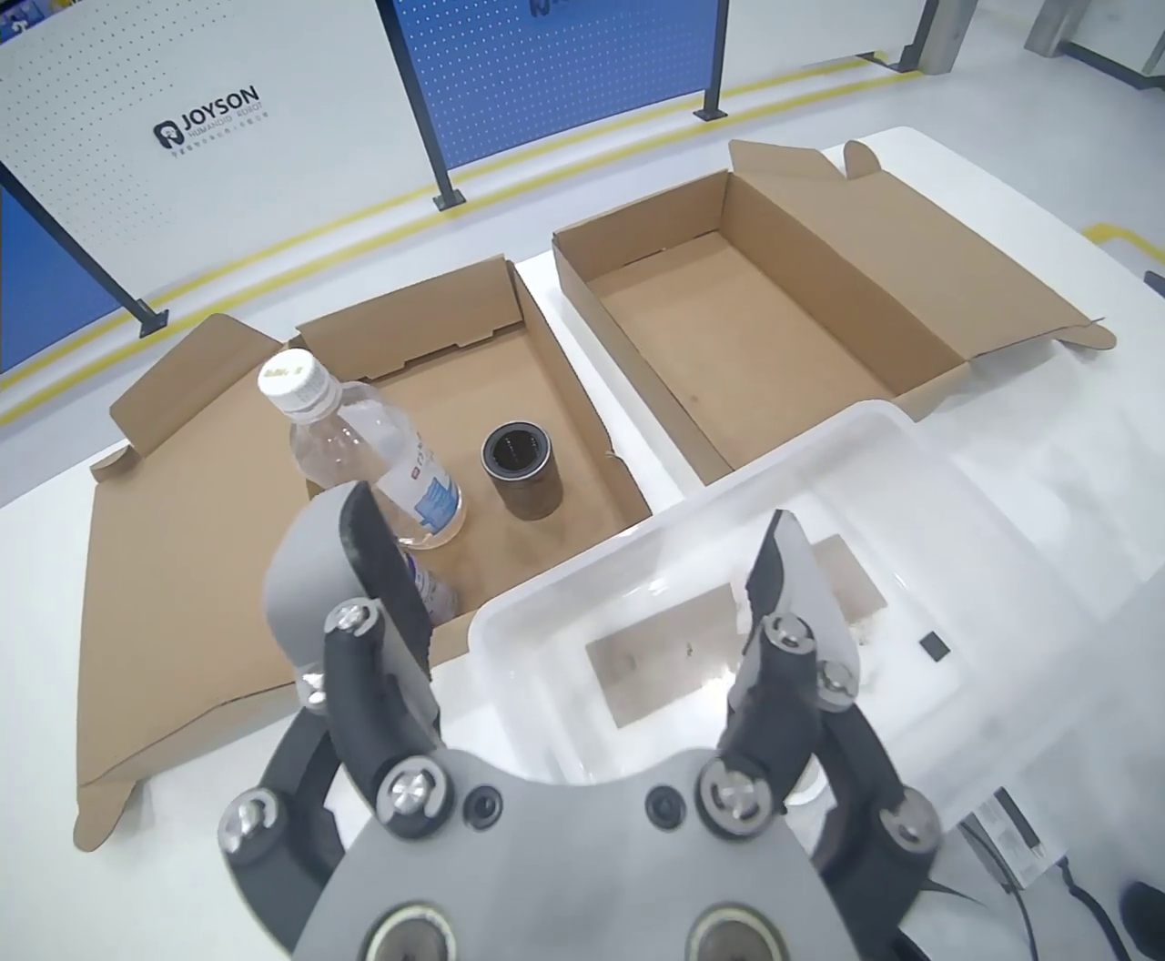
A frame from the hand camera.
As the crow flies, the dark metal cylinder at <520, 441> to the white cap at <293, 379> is 0.156 m.
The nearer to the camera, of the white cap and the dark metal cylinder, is the white cap.
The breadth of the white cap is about 0.036 m.
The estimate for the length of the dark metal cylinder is 0.079 m.
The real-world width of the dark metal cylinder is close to 0.045 m.
